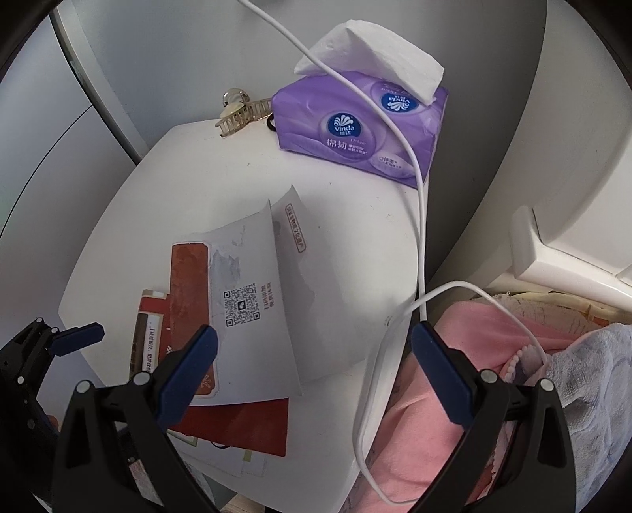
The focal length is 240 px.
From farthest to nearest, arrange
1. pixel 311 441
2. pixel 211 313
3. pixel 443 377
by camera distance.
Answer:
pixel 211 313 → pixel 311 441 → pixel 443 377

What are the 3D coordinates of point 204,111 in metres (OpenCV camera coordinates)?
(-0.163, -0.231, 0.299)

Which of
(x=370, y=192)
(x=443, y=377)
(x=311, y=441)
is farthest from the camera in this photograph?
(x=370, y=192)

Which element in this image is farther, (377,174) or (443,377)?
(377,174)

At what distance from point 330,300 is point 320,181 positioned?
11.7 cm

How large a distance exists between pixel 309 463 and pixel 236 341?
104mm

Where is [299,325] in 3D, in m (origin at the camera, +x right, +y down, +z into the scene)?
(-0.007, 0.042, 0.156)

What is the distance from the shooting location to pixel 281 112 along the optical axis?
18.9 centimetres

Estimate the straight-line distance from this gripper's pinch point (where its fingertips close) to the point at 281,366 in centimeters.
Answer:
4.0

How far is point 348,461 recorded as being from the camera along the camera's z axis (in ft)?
0.404

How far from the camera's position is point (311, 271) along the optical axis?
6.80 inches

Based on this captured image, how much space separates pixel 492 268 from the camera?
7.41 inches

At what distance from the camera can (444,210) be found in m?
0.351

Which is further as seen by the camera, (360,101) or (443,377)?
(360,101)

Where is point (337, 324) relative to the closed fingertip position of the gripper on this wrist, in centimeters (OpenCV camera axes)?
(1.7, 0.6, 2.8)

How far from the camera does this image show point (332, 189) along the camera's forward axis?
0.705ft

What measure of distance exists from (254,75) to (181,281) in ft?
0.846

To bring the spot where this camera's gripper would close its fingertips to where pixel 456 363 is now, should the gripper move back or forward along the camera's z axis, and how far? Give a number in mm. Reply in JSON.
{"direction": "back", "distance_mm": 60}

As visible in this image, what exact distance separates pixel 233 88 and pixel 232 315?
28.9cm

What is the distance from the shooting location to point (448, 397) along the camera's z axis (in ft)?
0.218

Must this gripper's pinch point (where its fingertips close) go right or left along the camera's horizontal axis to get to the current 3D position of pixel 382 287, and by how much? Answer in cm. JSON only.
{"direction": "right", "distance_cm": 5.1}

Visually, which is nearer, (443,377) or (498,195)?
(443,377)

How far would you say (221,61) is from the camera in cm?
21.6

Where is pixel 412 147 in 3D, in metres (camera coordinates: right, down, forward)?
(0.080, -0.088, 0.163)

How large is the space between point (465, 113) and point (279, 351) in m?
0.307

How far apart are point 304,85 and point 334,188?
0.100m

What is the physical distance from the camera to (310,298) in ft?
0.539
